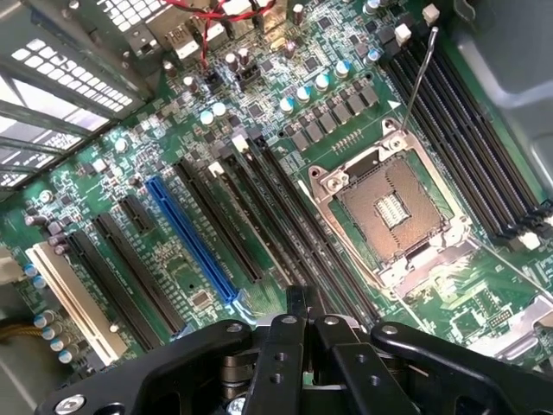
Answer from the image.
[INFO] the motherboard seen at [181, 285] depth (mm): 220
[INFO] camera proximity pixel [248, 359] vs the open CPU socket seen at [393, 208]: pixel [248, 359]
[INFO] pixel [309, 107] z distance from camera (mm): 215
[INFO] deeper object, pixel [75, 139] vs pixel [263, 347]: pixel [75, 139]
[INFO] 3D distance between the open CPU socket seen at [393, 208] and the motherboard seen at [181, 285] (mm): 145
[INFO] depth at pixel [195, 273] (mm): 220
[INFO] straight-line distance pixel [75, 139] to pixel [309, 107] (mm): 145
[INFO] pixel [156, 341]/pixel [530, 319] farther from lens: pixel [156, 341]
